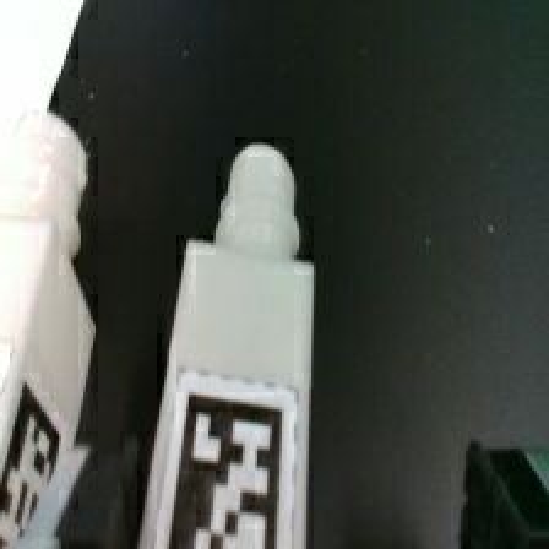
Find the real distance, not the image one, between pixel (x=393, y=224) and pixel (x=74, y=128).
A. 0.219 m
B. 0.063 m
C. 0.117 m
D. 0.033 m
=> C
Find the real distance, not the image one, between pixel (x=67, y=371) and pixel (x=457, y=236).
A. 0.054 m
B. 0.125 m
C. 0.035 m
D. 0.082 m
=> B
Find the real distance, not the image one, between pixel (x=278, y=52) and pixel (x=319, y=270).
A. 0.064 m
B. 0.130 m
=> A
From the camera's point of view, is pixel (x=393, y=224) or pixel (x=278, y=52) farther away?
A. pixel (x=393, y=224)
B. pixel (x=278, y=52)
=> B
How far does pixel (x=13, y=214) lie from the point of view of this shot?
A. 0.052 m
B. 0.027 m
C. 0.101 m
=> C
